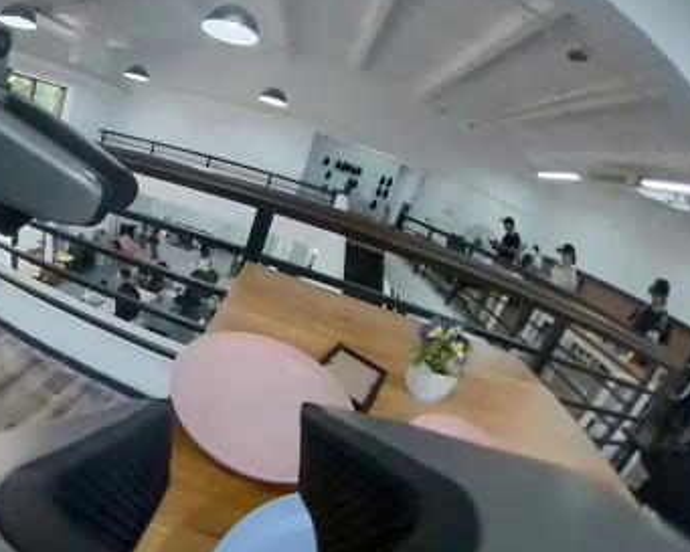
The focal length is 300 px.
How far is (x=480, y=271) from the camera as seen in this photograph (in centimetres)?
109.1

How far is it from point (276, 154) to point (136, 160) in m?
5.281

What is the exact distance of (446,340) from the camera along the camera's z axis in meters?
0.534

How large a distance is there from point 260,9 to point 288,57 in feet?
4.216

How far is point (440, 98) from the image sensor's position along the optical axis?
17.195 ft

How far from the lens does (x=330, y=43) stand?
4288mm

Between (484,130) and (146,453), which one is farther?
(484,130)

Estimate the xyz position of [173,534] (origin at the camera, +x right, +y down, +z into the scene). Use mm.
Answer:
(-123, 225, 186)

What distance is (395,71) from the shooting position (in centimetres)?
486.0

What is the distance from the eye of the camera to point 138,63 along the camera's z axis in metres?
4.103

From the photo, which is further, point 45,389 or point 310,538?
point 45,389

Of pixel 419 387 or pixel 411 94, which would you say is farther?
pixel 411 94

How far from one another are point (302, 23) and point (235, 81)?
68.06 inches

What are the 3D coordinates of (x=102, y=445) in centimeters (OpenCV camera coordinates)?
(-5.0, 4.0, 4.8)

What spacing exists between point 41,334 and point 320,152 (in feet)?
18.937

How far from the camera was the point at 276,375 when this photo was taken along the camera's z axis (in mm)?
430

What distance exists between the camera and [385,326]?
2.720 feet

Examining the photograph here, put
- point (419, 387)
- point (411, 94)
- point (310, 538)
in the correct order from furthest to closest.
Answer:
point (411, 94), point (419, 387), point (310, 538)

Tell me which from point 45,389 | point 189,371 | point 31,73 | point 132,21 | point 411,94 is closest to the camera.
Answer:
point 189,371

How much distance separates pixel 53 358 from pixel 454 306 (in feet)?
14.715

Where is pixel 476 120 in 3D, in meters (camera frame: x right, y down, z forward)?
(2.663, -2.868, 5.646)

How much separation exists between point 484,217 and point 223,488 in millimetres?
7124

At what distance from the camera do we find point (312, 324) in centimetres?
66.8
